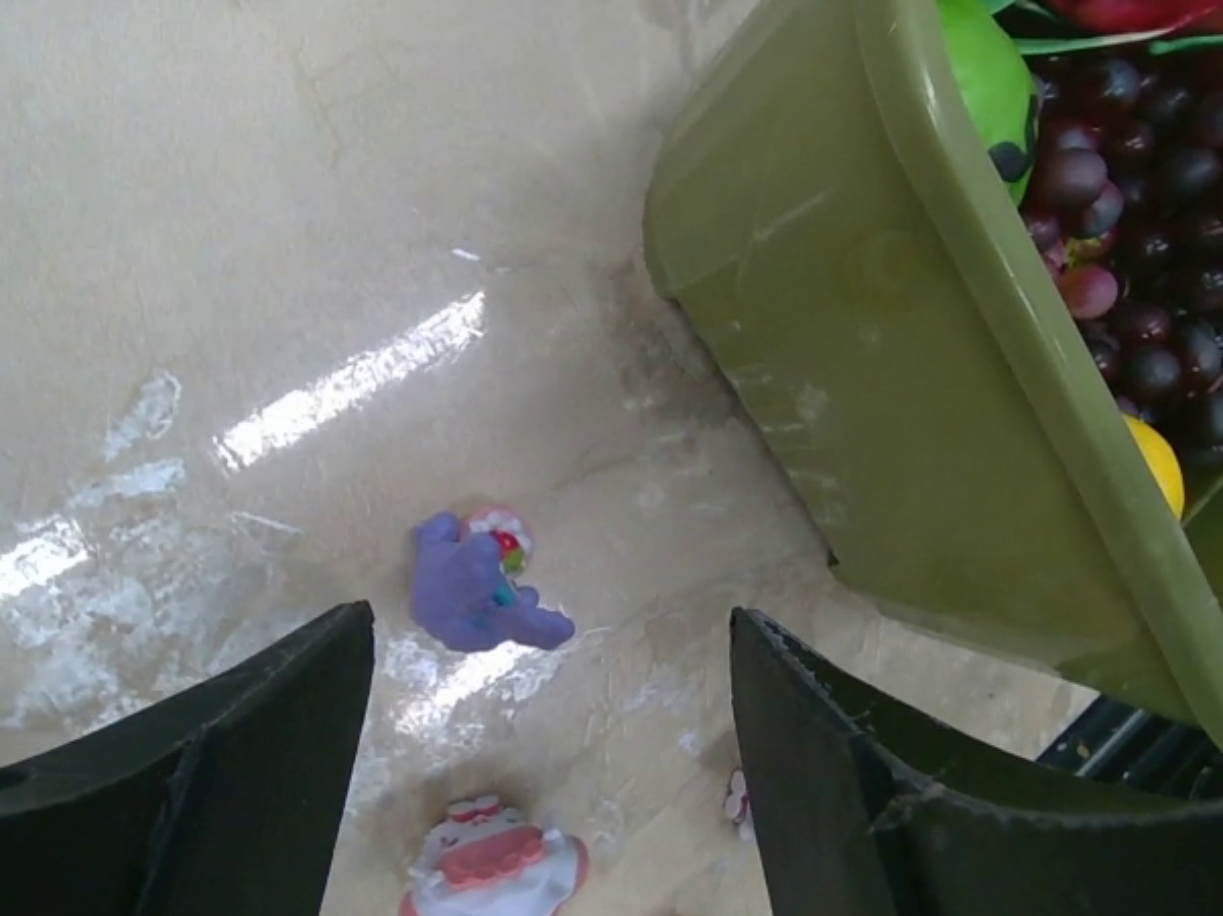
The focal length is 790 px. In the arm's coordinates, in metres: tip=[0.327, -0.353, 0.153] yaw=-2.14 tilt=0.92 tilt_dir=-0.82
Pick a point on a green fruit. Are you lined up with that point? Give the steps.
Green fruit: pixel (996, 82)
Going straight down, the gripper lands at: (488, 598)
Error right in the image ≈ 0.111 m
Error up in the image ≈ 0.125 m
Image right, in the arm's axes = (cos(yaw), sin(yaw)) = (cos(-2.14), sin(-2.14)) = (-0.539, -0.842)
Image up, in the arm's axes = (-sin(yaw), cos(yaw)) = (0.842, -0.539)
Move = error right * image right + error up * image up = 0.111 * (-0.539, -0.842) + 0.125 * (0.842, -0.539) = (0.045, -0.161) m
Target = tip + move = (0.327, -0.353) + (0.045, -0.161) = (0.372, -0.514) m
Length of the move = sqrt(0.045^2 + (-0.161)^2) = 0.167 m
Lined up (within 0.02 m)? 0.167 >= 0.02, so no
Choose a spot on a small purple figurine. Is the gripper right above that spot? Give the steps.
Small purple figurine: pixel (464, 600)
Going straight down, the gripper lands at: (488, 598)
Error right in the image ≈ -0.004 m
Error up in the image ≈ -0.001 m
Image right, in the arm's axes = (cos(yaw), sin(yaw)) = (cos(-2.14), sin(-2.14)) = (-0.539, -0.842)
Image up, in the arm's axes = (-sin(yaw), cos(yaw)) = (0.842, -0.539)
Move = error right * image right + error up * image up = -0.004 * (-0.539, -0.842) + (-0.001) * (0.842, -0.539) = (0.001, 0.004) m
Target = tip + move = (0.327, -0.353) + (0.001, 0.004) = (0.328, -0.349) m
Length of the move = sqrt(0.001^2 + 0.004^2) = 0.004 m
Lined up (within 0.02 m)? 0.004 < 0.02, so yes
